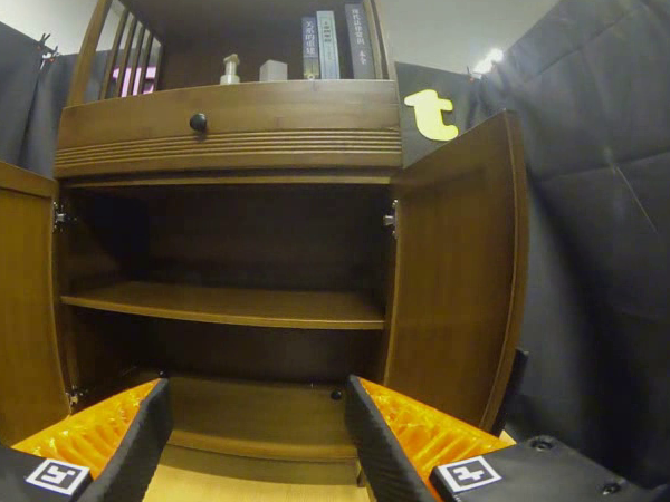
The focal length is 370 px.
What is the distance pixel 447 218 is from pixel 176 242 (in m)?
0.74

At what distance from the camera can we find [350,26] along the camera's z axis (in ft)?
1.96

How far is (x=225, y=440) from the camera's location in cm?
54.6

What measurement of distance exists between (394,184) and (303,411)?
0.57 m

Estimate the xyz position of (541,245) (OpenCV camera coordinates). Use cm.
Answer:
(63.9, -0.8, 97.2)

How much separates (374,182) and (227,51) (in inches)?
27.72

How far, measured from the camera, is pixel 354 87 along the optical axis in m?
0.47

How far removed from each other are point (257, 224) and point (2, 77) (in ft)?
3.91

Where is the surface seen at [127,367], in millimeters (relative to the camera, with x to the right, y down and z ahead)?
(-489, 338, 727)

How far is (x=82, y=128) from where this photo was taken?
44.6 centimetres

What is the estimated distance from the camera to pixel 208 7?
0.66 m

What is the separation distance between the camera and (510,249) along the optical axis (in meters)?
0.20

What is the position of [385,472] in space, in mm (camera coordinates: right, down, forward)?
(20, 78, 92)

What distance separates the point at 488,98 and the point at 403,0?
2.560 feet

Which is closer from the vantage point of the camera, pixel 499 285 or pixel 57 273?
pixel 499 285

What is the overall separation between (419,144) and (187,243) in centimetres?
92.4

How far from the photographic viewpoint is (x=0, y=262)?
13.10 inches

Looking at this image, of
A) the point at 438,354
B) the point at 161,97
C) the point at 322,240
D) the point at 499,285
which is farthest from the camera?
the point at 322,240

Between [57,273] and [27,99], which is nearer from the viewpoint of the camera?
[57,273]

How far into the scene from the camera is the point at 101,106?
0.45 meters

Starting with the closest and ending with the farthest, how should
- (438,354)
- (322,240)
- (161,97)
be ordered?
(438,354) → (161,97) → (322,240)

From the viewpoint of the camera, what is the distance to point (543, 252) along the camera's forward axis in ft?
3.15

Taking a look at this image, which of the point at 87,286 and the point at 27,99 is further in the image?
the point at 27,99
